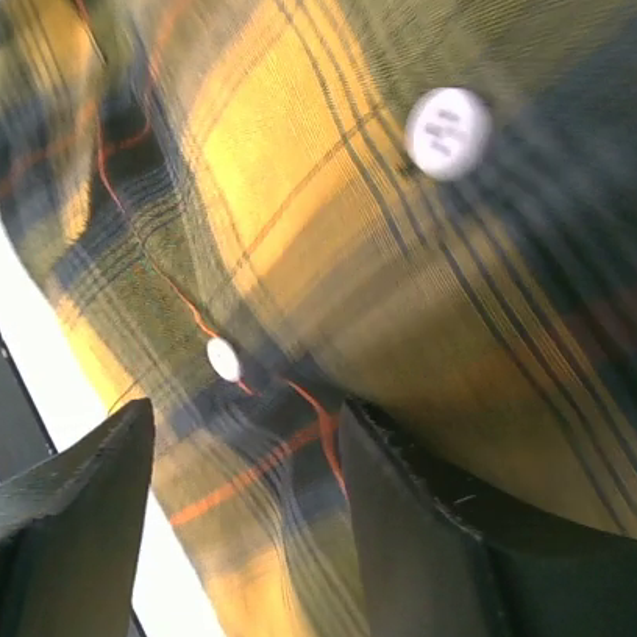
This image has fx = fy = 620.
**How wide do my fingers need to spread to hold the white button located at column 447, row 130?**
1.6 centimetres

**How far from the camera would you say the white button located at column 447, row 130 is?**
11.0 centimetres

